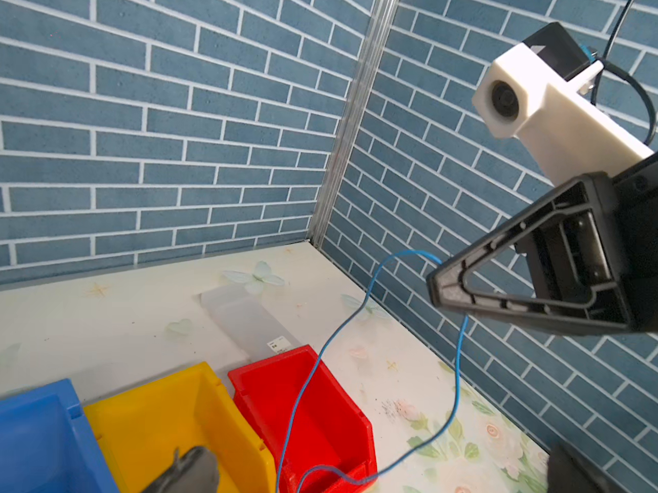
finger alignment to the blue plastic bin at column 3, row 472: 311 millimeters left, then 190 millimeters down
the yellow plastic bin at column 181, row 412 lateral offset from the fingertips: 229 millimeters left
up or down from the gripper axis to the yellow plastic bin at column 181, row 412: down
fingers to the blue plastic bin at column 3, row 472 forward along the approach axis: 115 millimeters
